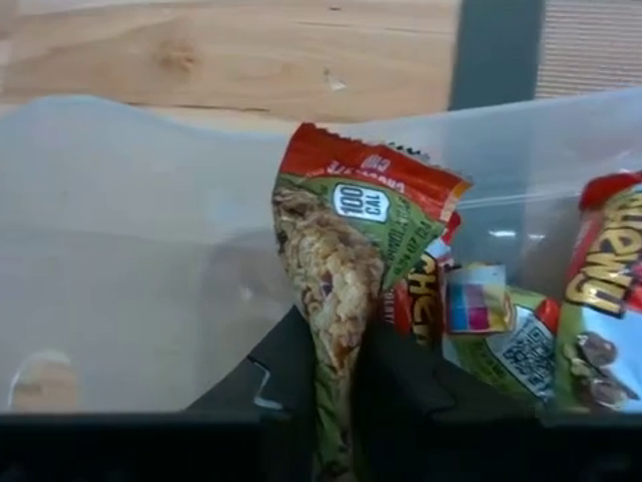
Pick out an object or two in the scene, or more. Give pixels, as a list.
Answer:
- clear tub [62, 268]

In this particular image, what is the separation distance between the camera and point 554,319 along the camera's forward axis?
0.094 m

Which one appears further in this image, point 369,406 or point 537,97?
point 537,97

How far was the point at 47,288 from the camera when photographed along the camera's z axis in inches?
6.06

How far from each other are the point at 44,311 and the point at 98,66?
0.310ft

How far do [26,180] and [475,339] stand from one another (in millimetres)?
166

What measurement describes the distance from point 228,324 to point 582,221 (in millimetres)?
107

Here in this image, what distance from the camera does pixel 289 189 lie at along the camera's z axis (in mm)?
97

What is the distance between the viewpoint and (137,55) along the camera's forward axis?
158mm

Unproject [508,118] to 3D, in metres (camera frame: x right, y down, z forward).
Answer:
(0.060, -0.040, 0.144)

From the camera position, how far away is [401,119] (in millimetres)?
147

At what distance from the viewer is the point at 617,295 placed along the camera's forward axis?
0.295 ft

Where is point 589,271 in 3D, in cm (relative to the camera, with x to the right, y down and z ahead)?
(5.6, 0.6, 9.5)

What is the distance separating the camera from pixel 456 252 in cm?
14.0

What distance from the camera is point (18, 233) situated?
6.18 inches

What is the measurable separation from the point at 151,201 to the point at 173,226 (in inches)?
0.50
